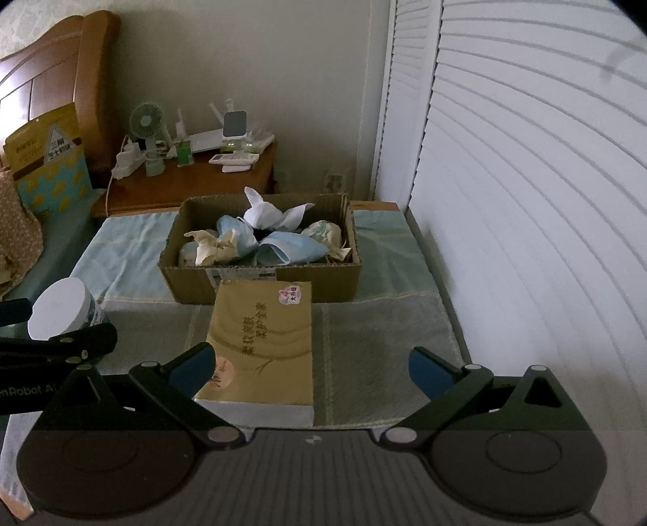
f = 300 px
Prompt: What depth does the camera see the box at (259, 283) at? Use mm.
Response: 294

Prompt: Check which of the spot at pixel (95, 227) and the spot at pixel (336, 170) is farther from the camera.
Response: spot at pixel (336, 170)

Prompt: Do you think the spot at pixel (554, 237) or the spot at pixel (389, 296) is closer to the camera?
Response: spot at pixel (554, 237)

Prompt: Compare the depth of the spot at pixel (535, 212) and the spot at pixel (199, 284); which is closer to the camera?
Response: spot at pixel (535, 212)

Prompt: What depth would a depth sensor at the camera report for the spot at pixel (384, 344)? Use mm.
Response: 311

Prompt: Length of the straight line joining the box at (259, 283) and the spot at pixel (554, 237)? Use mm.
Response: 273

